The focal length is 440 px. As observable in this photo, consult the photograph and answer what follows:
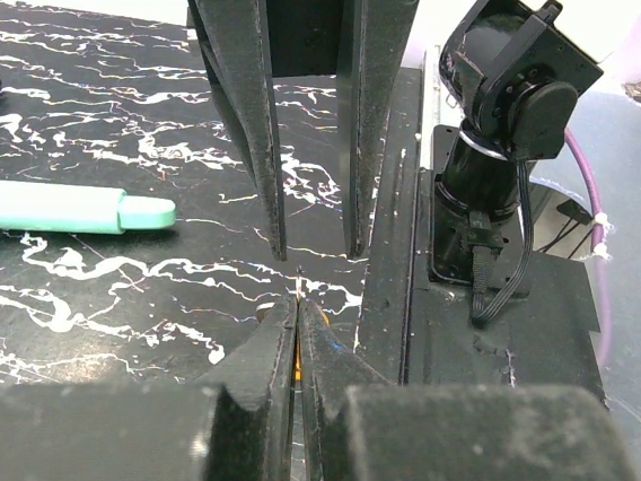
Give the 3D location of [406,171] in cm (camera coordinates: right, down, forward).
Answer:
(7.8, -6.3, 40.6)

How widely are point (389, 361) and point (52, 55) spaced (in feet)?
1.62

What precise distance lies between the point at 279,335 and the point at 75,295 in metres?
0.23

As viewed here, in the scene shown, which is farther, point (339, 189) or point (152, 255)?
point (339, 189)

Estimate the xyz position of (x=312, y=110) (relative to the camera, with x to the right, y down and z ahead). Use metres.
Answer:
(-0.009, -0.133, 0.455)

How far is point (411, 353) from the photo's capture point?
27.7 centimetres

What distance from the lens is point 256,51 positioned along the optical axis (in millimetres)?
121

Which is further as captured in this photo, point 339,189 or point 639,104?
point 639,104

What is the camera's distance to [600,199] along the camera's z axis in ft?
1.31

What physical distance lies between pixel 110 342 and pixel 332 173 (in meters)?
0.22

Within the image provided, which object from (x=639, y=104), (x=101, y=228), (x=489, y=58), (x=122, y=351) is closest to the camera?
(x=122, y=351)

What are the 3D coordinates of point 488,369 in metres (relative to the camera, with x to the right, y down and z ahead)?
(0.103, 0.079, 0.272)

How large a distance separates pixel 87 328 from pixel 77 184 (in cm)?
14.1

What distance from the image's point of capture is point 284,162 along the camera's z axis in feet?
1.28

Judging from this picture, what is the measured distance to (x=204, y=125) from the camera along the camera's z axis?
1.372 ft

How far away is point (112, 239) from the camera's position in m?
0.31

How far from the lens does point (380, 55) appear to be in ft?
0.41

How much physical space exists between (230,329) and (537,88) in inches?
9.20

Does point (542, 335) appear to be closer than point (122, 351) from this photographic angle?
No

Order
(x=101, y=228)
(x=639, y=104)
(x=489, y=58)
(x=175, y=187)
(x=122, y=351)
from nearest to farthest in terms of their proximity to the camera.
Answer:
1. (x=122, y=351)
2. (x=489, y=58)
3. (x=101, y=228)
4. (x=175, y=187)
5. (x=639, y=104)

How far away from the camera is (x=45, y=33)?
52.3 cm

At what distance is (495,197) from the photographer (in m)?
0.34

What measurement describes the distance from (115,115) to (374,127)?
0.36 metres
